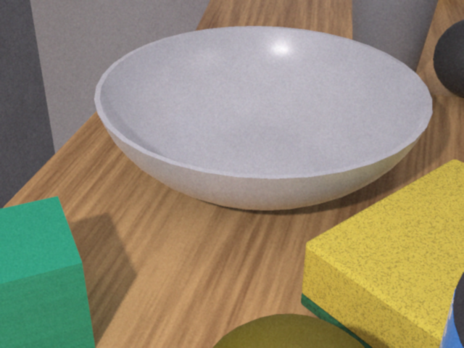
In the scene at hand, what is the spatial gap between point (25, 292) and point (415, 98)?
0.802ft

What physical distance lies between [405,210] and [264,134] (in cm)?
14.2

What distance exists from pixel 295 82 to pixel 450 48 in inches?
4.33

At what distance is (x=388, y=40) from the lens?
0.469 metres

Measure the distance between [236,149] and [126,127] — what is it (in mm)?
70

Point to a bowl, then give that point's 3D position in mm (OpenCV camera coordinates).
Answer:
(262, 114), at (21, -40, 446)

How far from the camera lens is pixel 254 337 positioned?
201 millimetres

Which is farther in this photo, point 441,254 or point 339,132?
point 339,132

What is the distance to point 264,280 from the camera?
318 mm

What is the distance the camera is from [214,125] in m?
0.434

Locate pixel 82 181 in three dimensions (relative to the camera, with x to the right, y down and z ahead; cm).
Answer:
(-8.8, 0.4, 38.7)

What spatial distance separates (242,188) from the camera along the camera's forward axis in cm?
30.6

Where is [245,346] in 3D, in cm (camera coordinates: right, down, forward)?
(0.4, 5.2, 19.9)

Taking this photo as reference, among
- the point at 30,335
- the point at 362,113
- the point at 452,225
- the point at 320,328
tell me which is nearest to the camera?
the point at 320,328

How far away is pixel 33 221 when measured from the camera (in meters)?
0.276

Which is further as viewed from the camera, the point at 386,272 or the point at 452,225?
the point at 452,225

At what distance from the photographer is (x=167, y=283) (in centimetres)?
31.5

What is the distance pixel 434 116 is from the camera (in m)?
0.458
